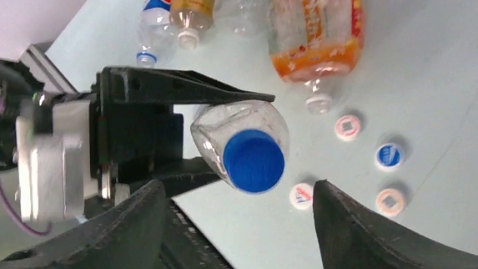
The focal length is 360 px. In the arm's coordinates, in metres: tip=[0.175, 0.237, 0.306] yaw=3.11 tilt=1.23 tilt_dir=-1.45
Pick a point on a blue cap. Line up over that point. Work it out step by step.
Blue cap: at (253, 156)
Spot straight below the gripper: (264, 198)
Offset right in the picture ≈ -0.002 m
Offset up in the picture ≈ 0.020 m
Picture right, in the arm's axes = (cos(yaw), sin(yaw)) = (cos(3.11), sin(3.11)) = (-1.000, 0.032)
Picture up, in the arm's axes = (-sin(yaw), cos(yaw)) = (-0.032, -1.000)
Move = offset right * picture right + offset up * picture up = -0.002 * (-1.000, 0.032) + 0.020 * (-0.032, -1.000) = (0.001, -0.020) m
New position = tip + move = (0.175, 0.237) + (0.001, -0.020) = (0.176, 0.217) m
Distance to move = sqrt(0.001^2 + (-0.020)^2) = 0.02002 m
Lined up to begin with (within 0.02 m)? 0.02002 >= 0.02, so no
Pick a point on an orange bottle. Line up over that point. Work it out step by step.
Orange bottle: at (316, 17)
Spot straight below the gripper: (264, 198)
Offset right in the picture ≈ -0.002 m
Offset up in the picture ≈ 0.259 m
Picture right, in the arm's axes = (cos(yaw), sin(yaw)) = (cos(3.11), sin(3.11)) = (-1.000, 0.032)
Picture up, in the arm's axes = (-sin(yaw), cos(yaw)) = (-0.032, -1.000)
Move = offset right * picture right + offset up * picture up = -0.002 * (-1.000, 0.032) + 0.259 * (-0.032, -1.000) = (-0.006, -0.259) m
New position = tip + move = (0.175, 0.237) + (-0.006, -0.259) = (0.169, -0.022) m
Distance to move = sqrt((-0.006)^2 + (-0.259)^2) = 0.259 m
Lined up to begin with (within 0.02 m)? 0.259 >= 0.02, so no
